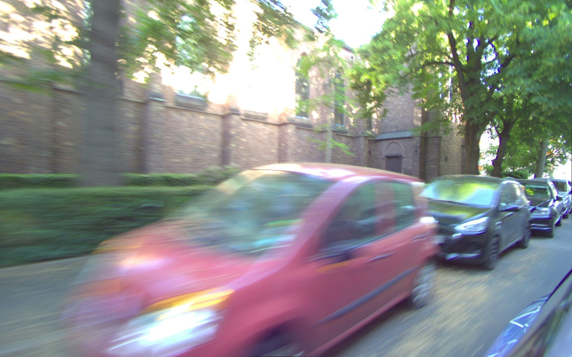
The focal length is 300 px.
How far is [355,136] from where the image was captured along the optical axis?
28.9 m

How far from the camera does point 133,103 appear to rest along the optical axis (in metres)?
16.2

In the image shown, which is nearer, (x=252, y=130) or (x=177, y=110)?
(x=177, y=110)

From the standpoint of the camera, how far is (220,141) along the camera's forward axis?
64.3 ft

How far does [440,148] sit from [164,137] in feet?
78.6

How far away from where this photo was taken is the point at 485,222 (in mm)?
4806

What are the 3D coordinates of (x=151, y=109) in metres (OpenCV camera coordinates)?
(-6.90, -3.33, 15.67)

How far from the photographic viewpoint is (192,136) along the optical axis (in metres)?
18.4

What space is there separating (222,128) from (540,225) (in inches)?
654

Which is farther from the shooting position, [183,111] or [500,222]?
[183,111]

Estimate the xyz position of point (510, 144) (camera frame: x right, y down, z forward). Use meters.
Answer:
(20.64, -2.63, 26.72)

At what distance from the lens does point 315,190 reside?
2547 mm

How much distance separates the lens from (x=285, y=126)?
22.1 meters

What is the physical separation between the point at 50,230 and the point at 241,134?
17.0 metres

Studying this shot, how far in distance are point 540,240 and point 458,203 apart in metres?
3.78

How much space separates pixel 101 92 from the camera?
5583mm

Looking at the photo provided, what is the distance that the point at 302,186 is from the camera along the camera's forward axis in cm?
248

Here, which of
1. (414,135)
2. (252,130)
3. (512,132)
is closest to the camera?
(252,130)

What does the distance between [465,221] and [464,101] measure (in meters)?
15.3

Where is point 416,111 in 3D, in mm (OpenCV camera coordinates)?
(12844, -5826, 28221)

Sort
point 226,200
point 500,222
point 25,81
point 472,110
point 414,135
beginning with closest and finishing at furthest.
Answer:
point 226,200
point 500,222
point 25,81
point 472,110
point 414,135

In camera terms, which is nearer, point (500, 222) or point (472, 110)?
point (500, 222)

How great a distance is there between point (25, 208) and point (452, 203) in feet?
21.7
